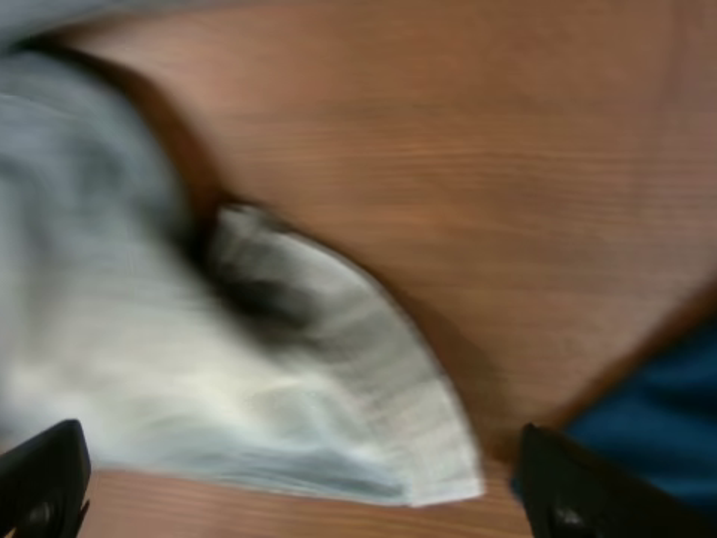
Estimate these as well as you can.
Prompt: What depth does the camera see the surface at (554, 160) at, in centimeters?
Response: 18.6 cm

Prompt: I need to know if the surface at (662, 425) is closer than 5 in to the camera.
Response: no

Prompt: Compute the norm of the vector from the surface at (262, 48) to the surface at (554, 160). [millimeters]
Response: 118 mm

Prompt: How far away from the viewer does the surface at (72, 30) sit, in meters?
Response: 0.191 m

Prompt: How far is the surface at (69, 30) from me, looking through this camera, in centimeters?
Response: 19.1 cm

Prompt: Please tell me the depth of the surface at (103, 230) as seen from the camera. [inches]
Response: 9.0 in

